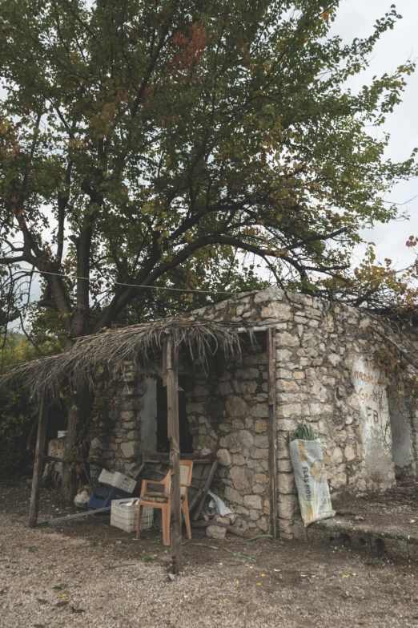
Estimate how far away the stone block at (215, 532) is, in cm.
547.7
